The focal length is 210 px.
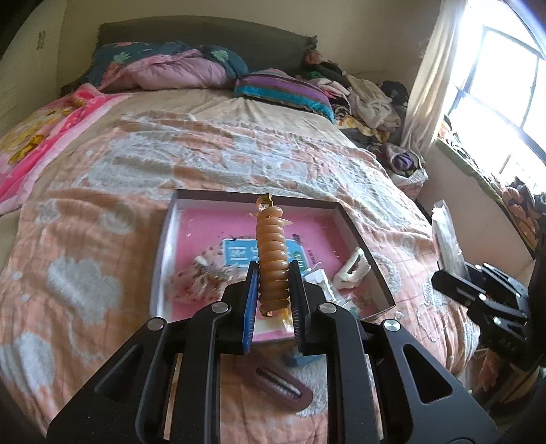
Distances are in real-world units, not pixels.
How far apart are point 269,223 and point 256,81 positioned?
1157mm

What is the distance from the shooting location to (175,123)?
21.30 inches

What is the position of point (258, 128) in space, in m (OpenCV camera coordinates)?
(-0.047, -0.298, 0.659)

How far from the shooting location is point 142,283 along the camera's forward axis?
21.6 cm

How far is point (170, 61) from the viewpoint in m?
0.84

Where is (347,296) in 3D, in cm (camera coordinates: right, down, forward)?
(11.0, 11.5, 28.0)

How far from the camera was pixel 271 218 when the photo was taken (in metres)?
0.12

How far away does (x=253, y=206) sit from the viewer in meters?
0.35

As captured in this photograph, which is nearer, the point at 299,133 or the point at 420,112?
the point at 299,133

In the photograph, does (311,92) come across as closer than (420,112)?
Yes

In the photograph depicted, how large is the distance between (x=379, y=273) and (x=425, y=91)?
1906mm

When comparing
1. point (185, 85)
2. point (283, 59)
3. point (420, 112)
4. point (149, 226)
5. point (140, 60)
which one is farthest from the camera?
point (283, 59)

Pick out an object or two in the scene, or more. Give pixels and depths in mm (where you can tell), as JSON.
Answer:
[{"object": "shallow pink-lined box", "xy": [336, 219], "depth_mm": 397}, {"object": "tray", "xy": [348, 234], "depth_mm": 365}, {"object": "tan spiral-coiled bracelet", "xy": [272, 254]}]

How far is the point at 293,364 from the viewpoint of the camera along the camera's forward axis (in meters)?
0.18

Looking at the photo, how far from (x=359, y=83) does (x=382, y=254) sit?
1.86 meters

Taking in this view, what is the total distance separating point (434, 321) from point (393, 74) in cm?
237.0

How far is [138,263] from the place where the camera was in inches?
9.13

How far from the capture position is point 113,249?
0.23 meters
